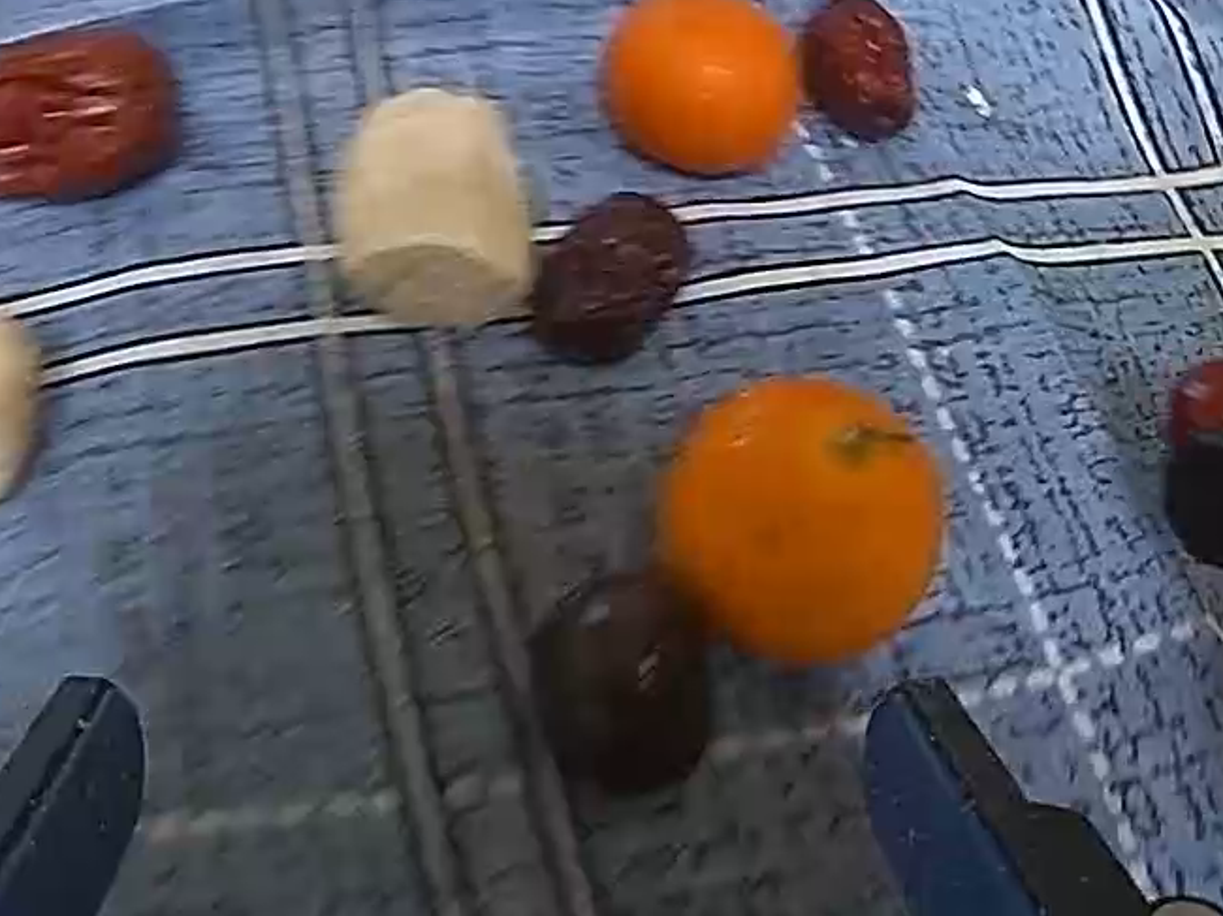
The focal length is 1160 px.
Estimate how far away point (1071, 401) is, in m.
0.167
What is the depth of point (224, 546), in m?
0.154
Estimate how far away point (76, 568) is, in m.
0.151
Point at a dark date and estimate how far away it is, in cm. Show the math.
Pixel: (619, 687)
Edge pixels: (535, 692), (709, 675)
Span in pixels = sqrt((709 - 535)^2 + (692 - 675)^2) = 175 px
Real span: about 2.0 cm
Distance = focal length * real span / span in pixels = 1160 * 2.0 / 175 = 13.3 cm
